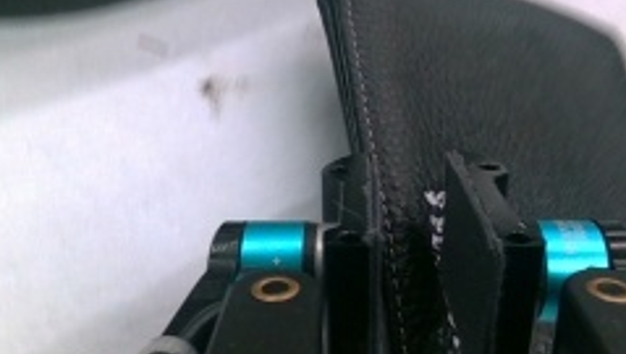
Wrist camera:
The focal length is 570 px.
Seen from the camera, point column 265, row 297 lies at a depth of 7.0 cm.
Seen from the camera, point column 370, row 305 lies at a depth of 8.1 cm.
Seen from the camera, point column 226, row 250 lies at a depth of 8.4 cm.
Seen from the camera, point column 51, row 281 lies at a depth of 11.3 cm.
